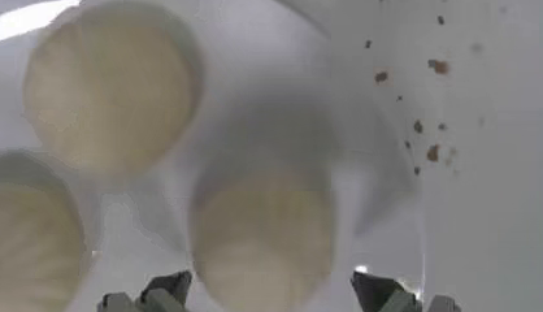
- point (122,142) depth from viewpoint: 9.1 in
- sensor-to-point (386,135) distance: 10.1 in
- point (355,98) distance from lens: 9.9 in
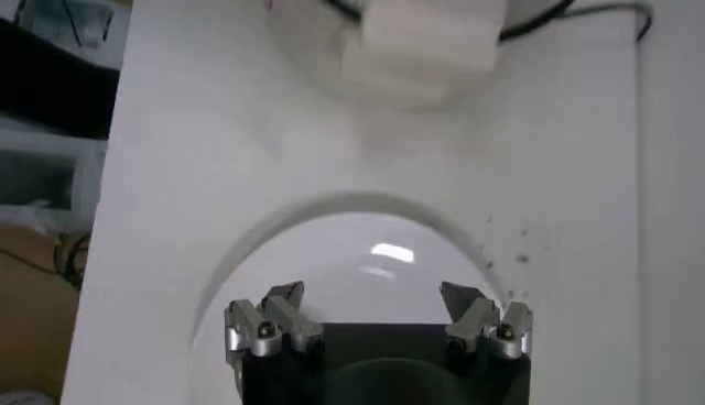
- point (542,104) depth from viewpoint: 16.8 in
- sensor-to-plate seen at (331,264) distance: 14.2 in
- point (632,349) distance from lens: 16.1 in
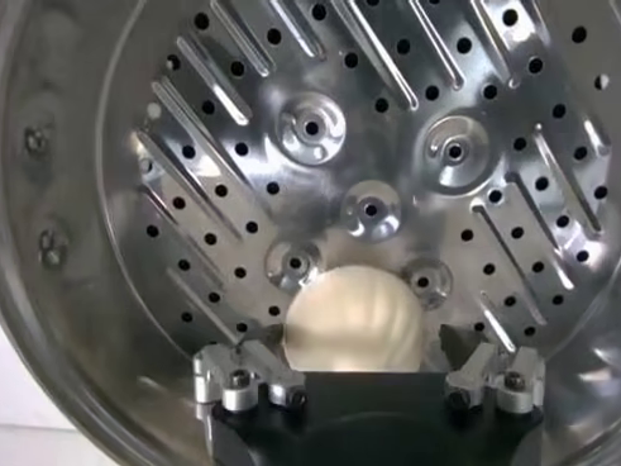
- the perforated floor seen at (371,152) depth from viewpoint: 8.2 in
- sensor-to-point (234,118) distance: 8.2 in
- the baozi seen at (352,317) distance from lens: 8.8 in
